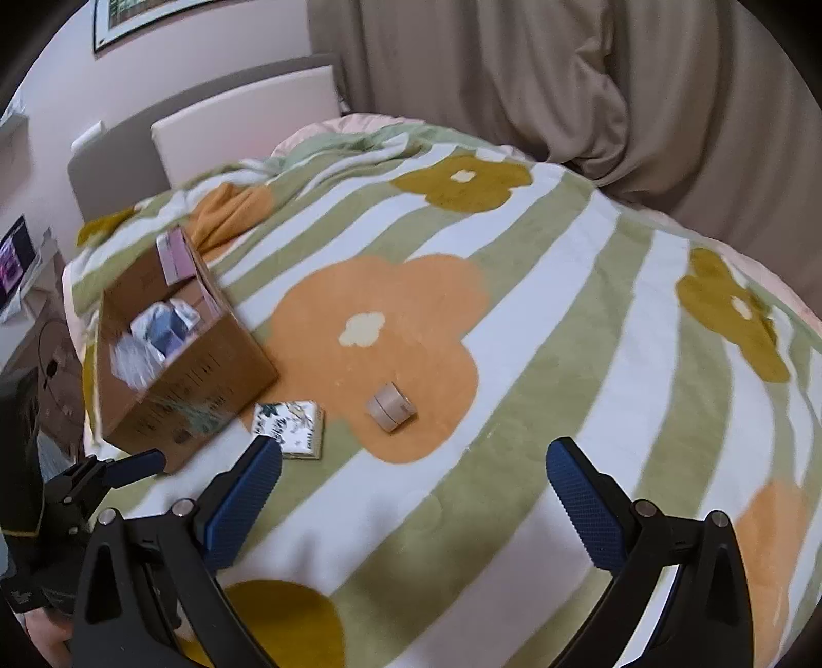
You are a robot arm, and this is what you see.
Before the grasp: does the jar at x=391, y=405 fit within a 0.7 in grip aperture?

no

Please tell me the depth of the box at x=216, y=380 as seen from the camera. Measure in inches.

roughly 9.5 in

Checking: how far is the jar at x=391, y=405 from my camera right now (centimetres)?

roughly 24.7 cm

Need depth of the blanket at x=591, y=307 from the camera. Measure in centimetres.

roughly 31.5 cm

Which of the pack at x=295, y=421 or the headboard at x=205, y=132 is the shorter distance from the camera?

the pack

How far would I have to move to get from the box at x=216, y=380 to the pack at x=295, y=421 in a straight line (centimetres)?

roughly 8.2 cm

